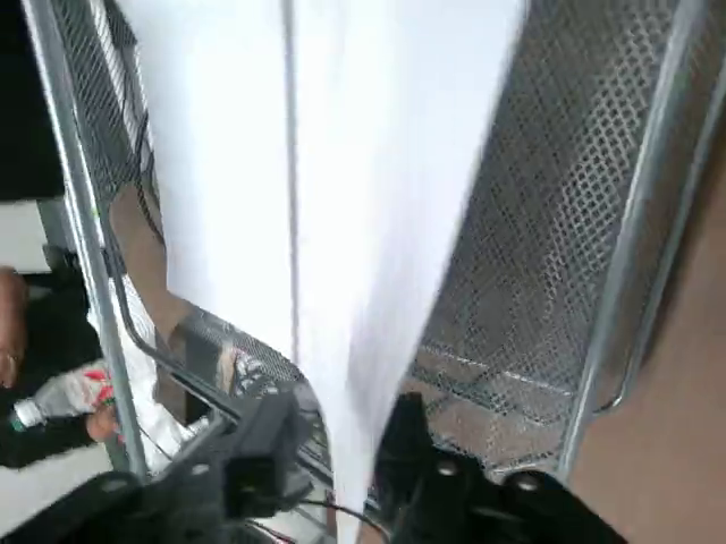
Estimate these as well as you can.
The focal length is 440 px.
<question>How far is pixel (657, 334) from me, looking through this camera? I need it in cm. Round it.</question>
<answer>29 cm.</answer>
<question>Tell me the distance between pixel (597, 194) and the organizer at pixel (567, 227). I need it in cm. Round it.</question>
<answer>3 cm.</answer>
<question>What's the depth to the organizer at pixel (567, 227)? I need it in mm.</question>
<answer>302 mm.</answer>
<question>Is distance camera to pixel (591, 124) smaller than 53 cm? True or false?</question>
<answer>True.</answer>
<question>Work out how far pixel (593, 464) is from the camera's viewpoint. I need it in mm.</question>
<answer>346 mm.</answer>
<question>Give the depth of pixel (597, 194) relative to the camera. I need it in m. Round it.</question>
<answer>0.28 m.</answer>
